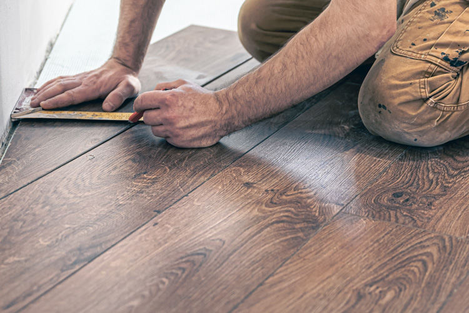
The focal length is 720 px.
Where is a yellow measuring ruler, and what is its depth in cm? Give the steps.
Pixel: (41, 113)
Opposite edges: (15, 106), (142, 119)
Size in pixels = sqrt((142 - 15)^2 + (119 - 106)^2) = 128 px
Real size: about 21.5 cm
Distance from the camera = focal length * real size / size in pixels = 720 * 21.5 / 128 = 120.9 cm
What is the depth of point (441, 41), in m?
1.069
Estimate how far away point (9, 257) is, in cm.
90.8
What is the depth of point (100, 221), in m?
0.960
